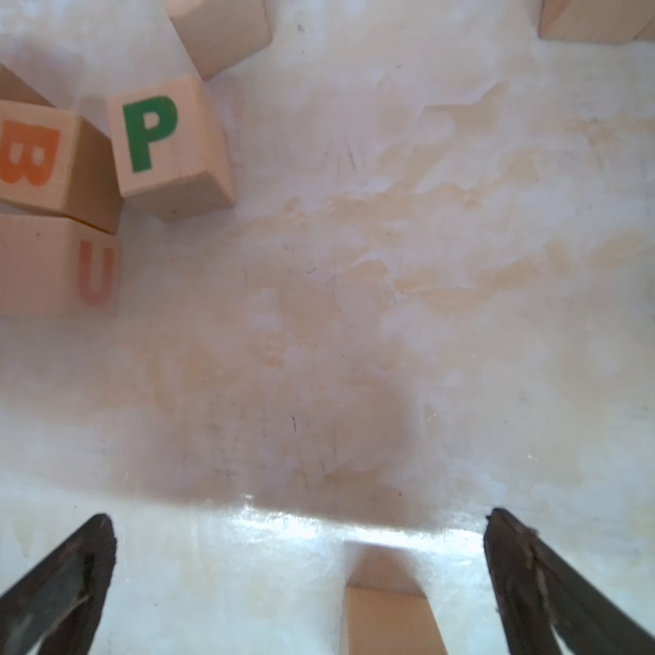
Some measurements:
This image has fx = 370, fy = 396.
Operator: Which side of the orange-lettered block at (51, 267), right or left in the camera view, faces away from the cube at (167, 132)?
Robot: Left.
Operator: If a plan requires the orange-lettered block at (51, 267) to be left of the gripper in the camera view, is that requirement met?
Robot: Yes.
Operator: Which half of the photo would you search to find the cube at (167, 132), right or left?
Robot: Left.
Operator: Cropping slivers off the image's lower edge, which object is lost sooner, the orange-lettered block at (51, 267) or the cube at (167, 132)?
Robot: The orange-lettered block.
